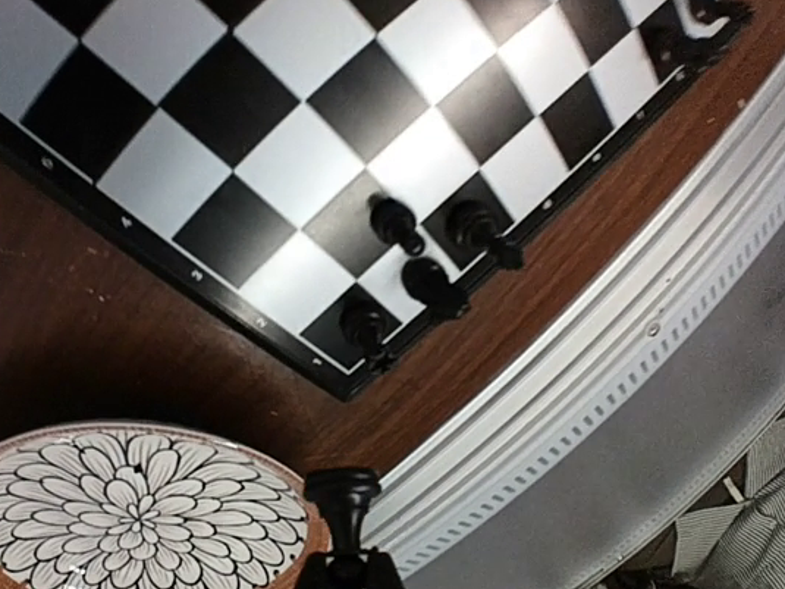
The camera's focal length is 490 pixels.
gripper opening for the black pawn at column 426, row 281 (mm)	13
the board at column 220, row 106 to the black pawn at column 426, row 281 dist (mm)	96
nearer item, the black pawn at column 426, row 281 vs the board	board
